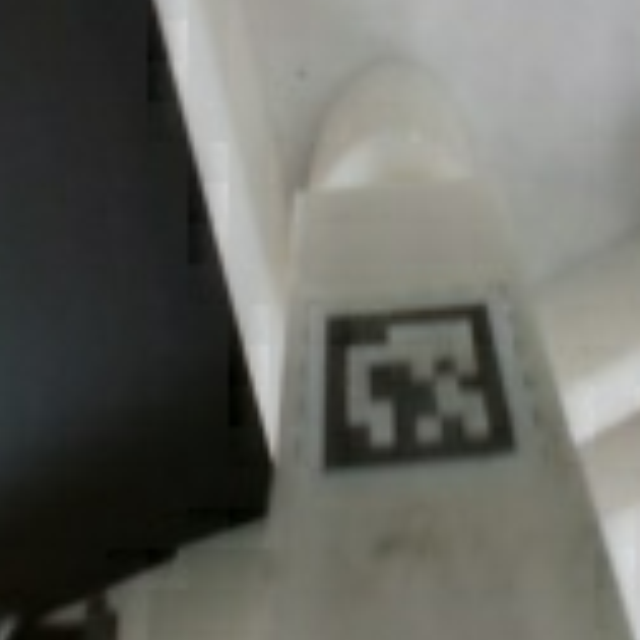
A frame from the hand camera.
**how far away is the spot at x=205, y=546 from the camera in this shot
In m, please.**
0.175

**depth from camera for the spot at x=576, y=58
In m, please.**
0.148

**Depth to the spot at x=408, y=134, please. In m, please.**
0.130

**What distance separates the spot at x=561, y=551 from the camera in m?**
0.072

